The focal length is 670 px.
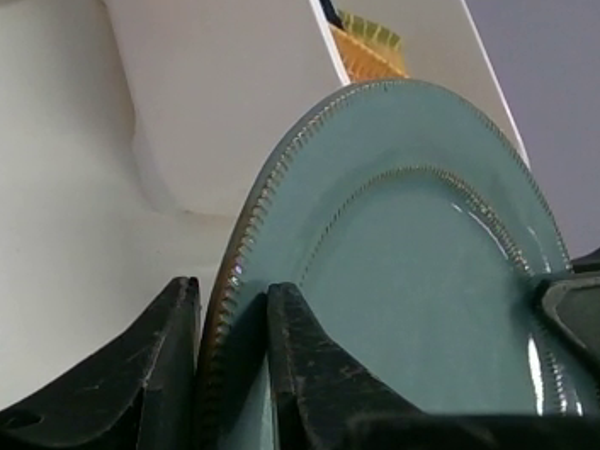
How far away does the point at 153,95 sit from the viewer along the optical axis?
41.5 cm

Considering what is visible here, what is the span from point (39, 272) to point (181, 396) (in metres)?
0.282

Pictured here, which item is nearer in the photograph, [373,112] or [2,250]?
[373,112]

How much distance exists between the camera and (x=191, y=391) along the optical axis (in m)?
0.085

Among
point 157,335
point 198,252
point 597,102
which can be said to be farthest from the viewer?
point 597,102

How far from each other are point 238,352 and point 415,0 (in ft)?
1.892

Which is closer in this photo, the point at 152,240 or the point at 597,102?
the point at 152,240

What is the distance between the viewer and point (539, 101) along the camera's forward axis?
30.33 inches

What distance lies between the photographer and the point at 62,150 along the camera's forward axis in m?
0.380

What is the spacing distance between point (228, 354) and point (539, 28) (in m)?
0.739

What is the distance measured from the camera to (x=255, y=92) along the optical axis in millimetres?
362

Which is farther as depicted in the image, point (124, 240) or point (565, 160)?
point (565, 160)

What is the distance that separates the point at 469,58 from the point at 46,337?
46.0 centimetres

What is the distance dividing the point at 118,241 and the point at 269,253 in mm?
265

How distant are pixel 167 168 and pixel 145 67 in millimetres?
67

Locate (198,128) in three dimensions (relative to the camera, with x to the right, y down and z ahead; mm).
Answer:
(-61, -58, 394)

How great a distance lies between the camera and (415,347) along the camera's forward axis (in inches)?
7.96

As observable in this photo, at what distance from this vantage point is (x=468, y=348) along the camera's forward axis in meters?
0.226

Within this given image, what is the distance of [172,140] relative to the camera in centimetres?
40.7

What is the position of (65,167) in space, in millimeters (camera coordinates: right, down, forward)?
(-136, -33, 377)

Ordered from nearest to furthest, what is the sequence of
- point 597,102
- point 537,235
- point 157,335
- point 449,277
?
point 157,335, point 449,277, point 537,235, point 597,102

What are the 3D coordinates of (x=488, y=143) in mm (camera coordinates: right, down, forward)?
(66, -29, 239)

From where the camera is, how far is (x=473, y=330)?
0.756 feet
